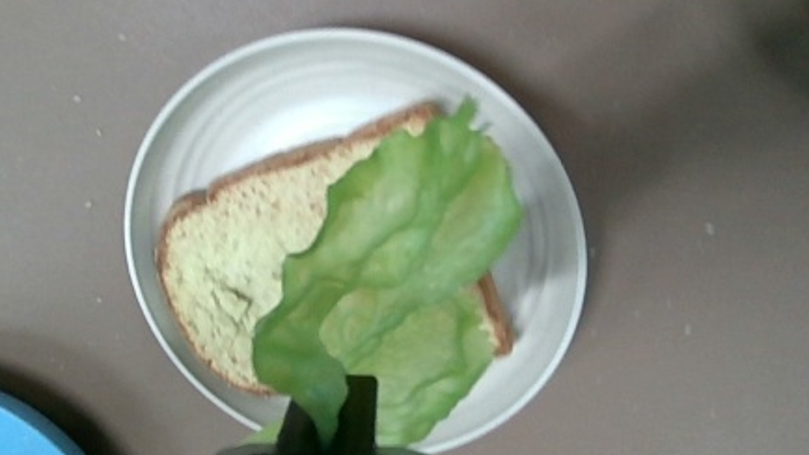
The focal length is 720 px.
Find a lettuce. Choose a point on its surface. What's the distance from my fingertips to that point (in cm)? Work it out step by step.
Where the fingertips would meet: at (339, 419), depth ≈ 16.4 cm
Lettuce: at (425, 213), depth ≈ 15.3 cm
Ahead = object depth - fingertip depth = 15.3 - 16.4 = -1.1 cm
Right of the fingertips ≈ 1.9 cm
Down from the fingertips ≈ -4.8 cm
Total distance = √(ahead² + right² + down²) = √((-1.1)² + 1.9² + (-4.8)²) = 5.3 cm
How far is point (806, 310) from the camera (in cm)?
30.6
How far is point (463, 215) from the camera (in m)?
0.155
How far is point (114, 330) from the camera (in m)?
0.367
